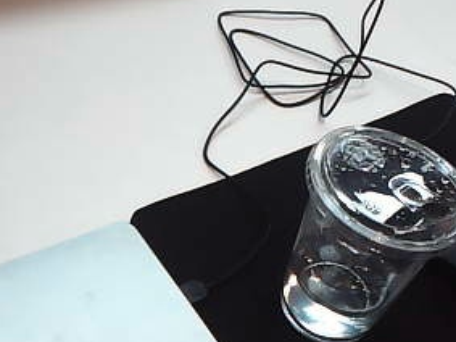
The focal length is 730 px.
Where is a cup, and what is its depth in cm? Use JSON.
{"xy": [389, 205], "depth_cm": 39.3}
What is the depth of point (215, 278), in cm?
48.6
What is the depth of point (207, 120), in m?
0.601
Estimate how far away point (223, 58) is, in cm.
66.3
